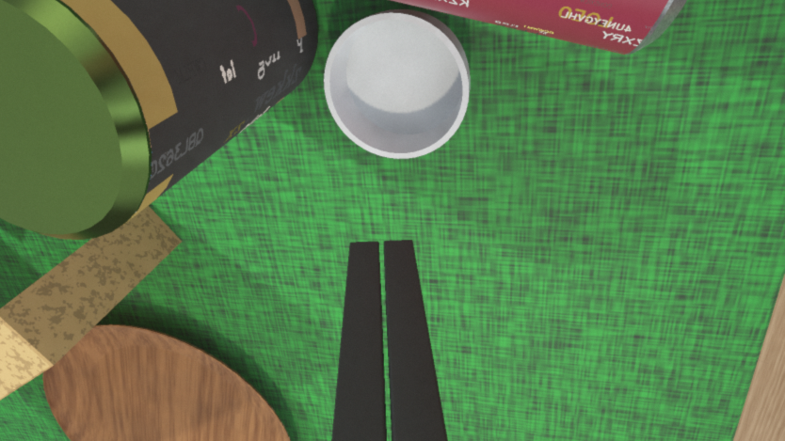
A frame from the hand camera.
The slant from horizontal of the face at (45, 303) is 90 deg.
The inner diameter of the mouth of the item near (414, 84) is 5.0 centimetres.
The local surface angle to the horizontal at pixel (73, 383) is 19 deg.
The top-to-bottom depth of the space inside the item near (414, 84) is 1.6 centimetres.
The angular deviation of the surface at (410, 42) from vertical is 90 deg.
